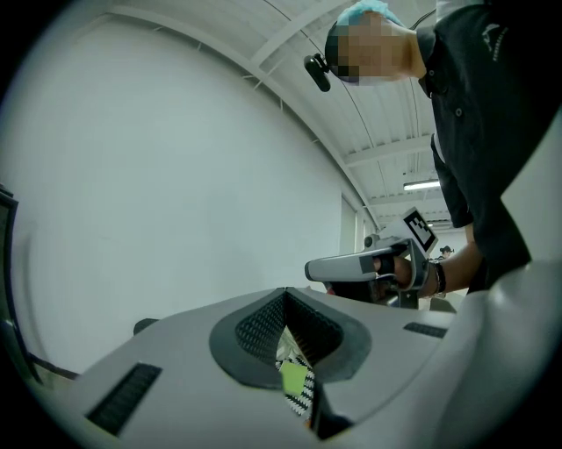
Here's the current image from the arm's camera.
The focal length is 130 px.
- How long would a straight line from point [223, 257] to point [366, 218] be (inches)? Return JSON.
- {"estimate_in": 172.6}
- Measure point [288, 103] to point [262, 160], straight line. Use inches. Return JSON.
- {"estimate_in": 32.3}
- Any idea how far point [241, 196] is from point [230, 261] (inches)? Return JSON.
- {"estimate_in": 17.9}
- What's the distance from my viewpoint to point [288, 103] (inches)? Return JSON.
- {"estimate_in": 44.9}
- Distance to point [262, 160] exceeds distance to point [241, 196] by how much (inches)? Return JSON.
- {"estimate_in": 5.7}
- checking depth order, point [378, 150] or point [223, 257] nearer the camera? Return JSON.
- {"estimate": "point [223, 257]"}
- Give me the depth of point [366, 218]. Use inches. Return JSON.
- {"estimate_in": 153.0}
